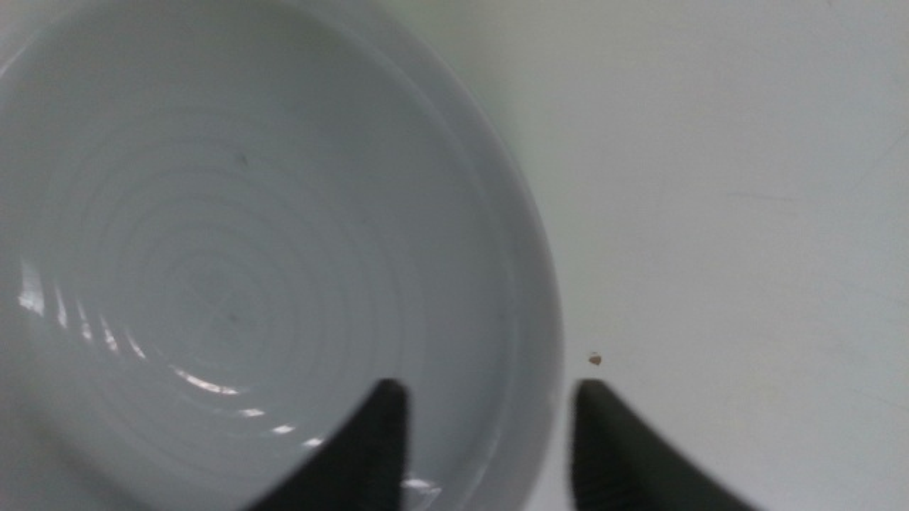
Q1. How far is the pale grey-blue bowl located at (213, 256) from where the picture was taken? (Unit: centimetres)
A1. around 17.1 cm

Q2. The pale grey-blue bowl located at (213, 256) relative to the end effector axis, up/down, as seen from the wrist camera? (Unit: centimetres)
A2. 1.1 cm up

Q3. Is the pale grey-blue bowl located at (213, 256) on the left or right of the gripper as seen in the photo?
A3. left

